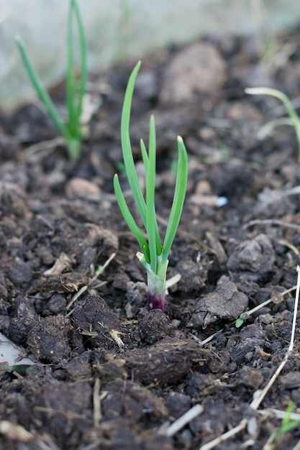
Query: What's the end-to-end length of the green onion sprout @ column 146, row 202? No need to be exact. Reply in plain English.
Result: Roughly 0.13m.
Query: real length of the green leaf blade @ column 176, row 199? No need to be exact. Reply in plain English.
Result: Maybe 0.06m.
Query: Width of the green onion sprout @ column 146, row 202 please. No need to be exact. Reply in plain English.
Result: It's about 0.03m across.
Query: How far is the green leaf blade @ column 176, row 199 to the green onion sprout @ column 146, row 202? No need to be exact. Reply in plain English.
Result: About 0.03m, straight-line.
Query: What depth would a depth sensor at the camera report for the green leaf blade @ column 176, row 199? No need to be exact. Reply in plain English.
Result: Estimated at 0.41m.
